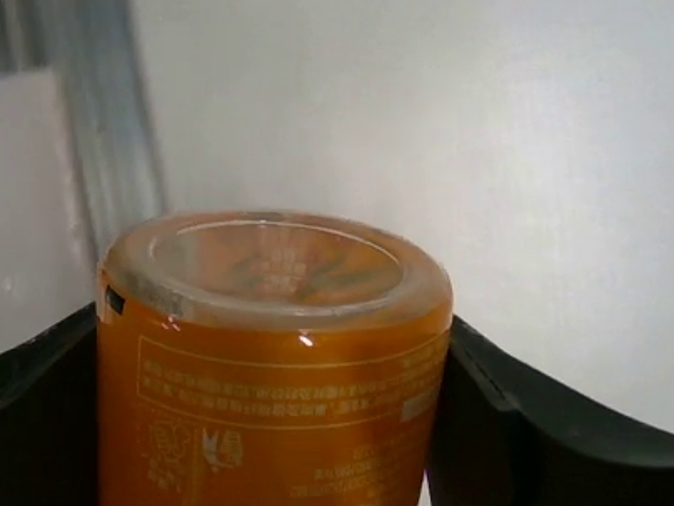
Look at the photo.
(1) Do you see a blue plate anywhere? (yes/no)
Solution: no
(2) Which is nearer to us in this shot, pixel <231, 396> or pixel <189, 149>?
Solution: pixel <231, 396>
(3) Can you see the orange bottle? (yes/no)
Solution: yes
(4) What's the camera's distance to pixel <120, 42>? No need to be exact.
Solution: 24 centimeters
